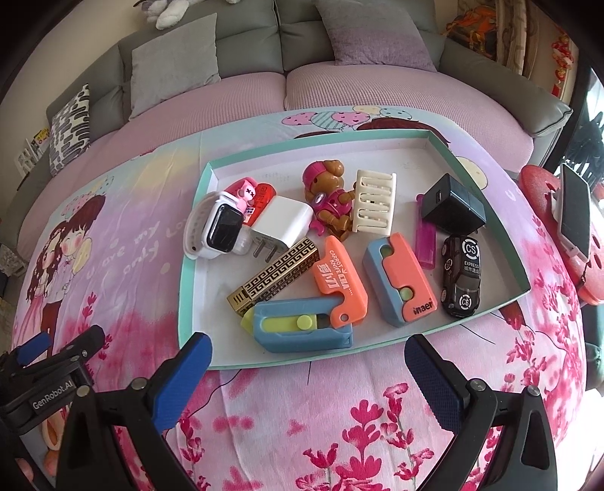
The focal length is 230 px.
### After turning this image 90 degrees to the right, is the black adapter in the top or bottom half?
Bottom

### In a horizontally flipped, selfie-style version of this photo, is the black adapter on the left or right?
Left

